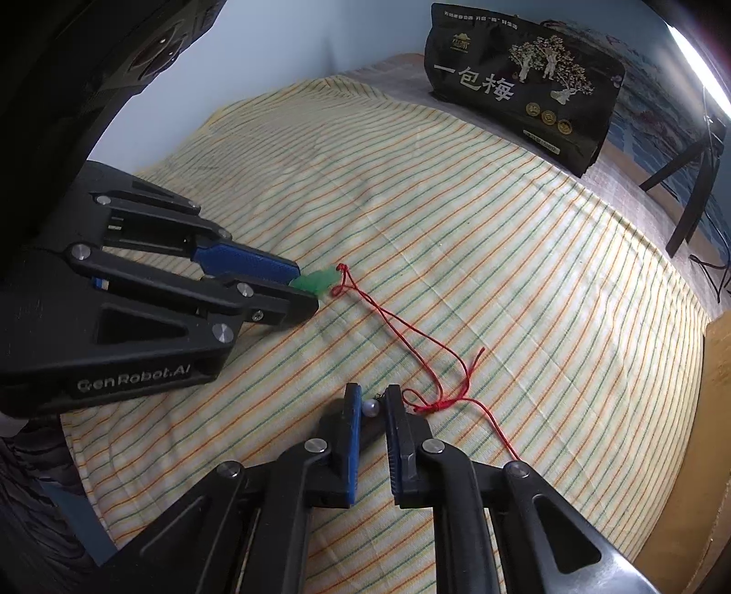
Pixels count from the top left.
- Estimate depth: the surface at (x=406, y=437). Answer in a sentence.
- From the lens, the surface at (x=406, y=437) is about 0.08 metres away.
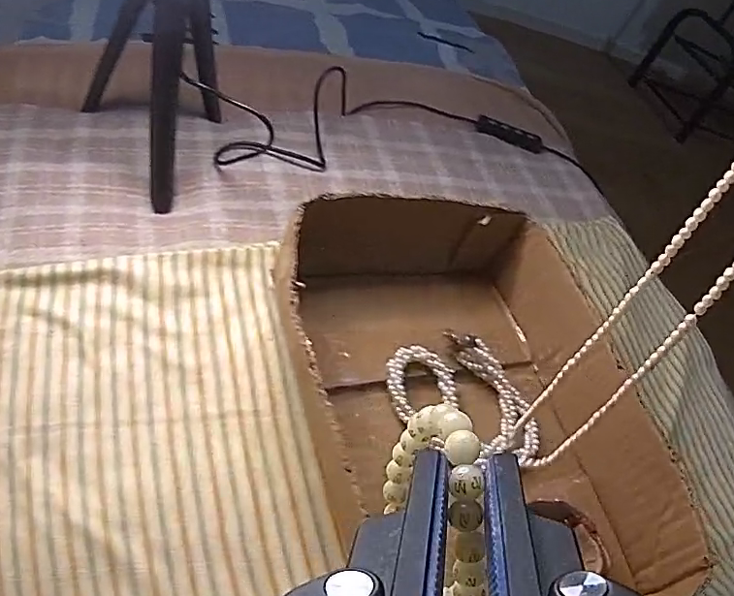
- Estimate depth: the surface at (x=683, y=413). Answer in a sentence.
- From the lens, the surface at (x=683, y=413) is about 0.40 metres away.
